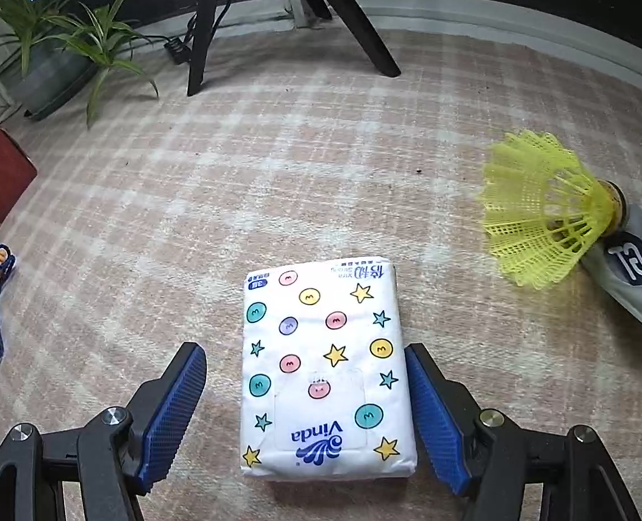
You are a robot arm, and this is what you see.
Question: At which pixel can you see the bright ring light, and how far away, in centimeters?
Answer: No bright ring light in this image

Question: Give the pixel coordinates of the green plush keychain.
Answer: Green plush keychain not visible

Question: Give a pixel on the yellow shuttlecock, and its distance along the optical axis in centimeters.
Answer: column 540, row 222, 13.2cm

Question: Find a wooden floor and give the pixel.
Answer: Not in the image

Question: I need the depth offset of the spot at column 339, row 301 relative to the spot at column 476, row 417, please.
Answer: 3.7cm

